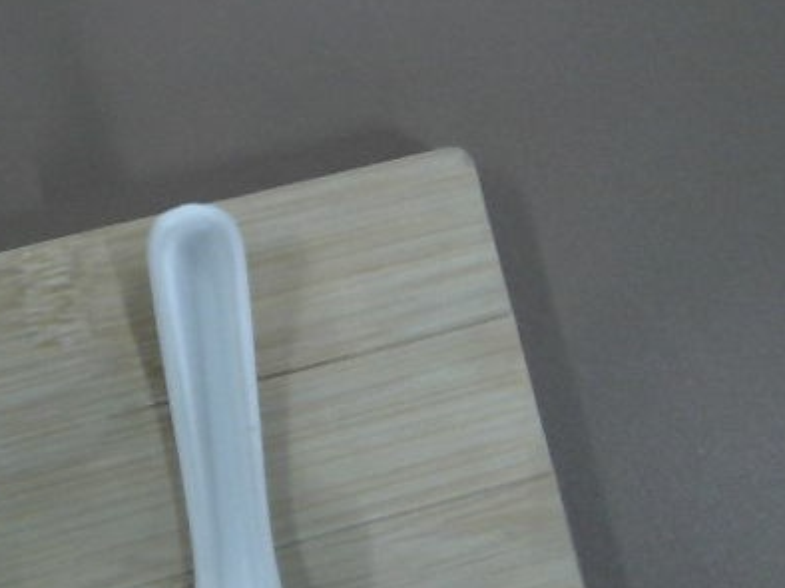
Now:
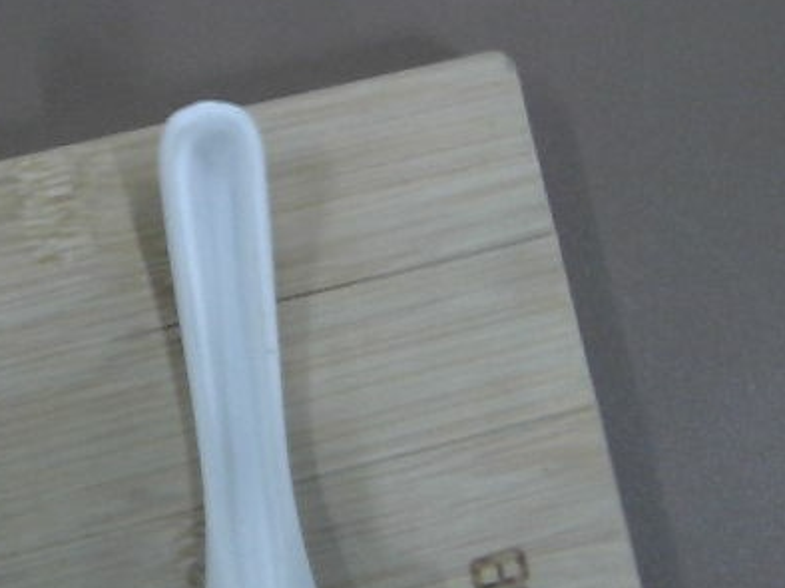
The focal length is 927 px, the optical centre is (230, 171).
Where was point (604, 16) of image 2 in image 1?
[558, 108]
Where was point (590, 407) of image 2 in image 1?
[548, 474]
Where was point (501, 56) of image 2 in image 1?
[460, 152]
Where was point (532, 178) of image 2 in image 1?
[490, 264]
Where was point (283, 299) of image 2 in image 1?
[265, 378]
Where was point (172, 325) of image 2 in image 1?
[162, 403]
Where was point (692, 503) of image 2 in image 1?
[647, 558]
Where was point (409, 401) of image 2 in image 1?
[380, 471]
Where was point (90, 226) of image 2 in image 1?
[87, 312]
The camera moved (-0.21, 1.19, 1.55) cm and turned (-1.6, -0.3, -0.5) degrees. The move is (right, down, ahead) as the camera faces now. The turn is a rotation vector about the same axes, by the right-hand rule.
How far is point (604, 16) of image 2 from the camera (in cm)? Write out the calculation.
Same point in image 1: (558, 108)
Lens distortion: small
Corrected for the turn = (558, 108) rotated by (1.6, 0.3, 0.5) degrees = (565, 85)
Shift in y = 85 - 16 = 69 px
Pixels from centre = 85 - 171 = -86 px
Depth = (focal length · move down - pixels from centre · move ahead) / shift = (927 · 1.19 - (-86) · 1.55) / 69 = (1103.13 - (-133.3)) / 69 = 1236.43 / 69 = 17.9 cm
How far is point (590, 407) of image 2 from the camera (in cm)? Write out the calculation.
Same point in image 1: (548, 474)
Lens distortion: small
Corrected for the turn = (548, 474) rotated by (1.6, 0.3, 0.5) degrees = (548, 449)
Shift in x = 548 - 590 = -42 px
Pixels from centre = 548 - 230 = 318 px
Depth = (focal length · move right - pixels from centre · move ahead) / shift = (927 · (-0.21) - 318 · 1.55) / (-42) = (-194.67 - 492.9) / (-42) = -687.57 / (-42) = 16.4 cm
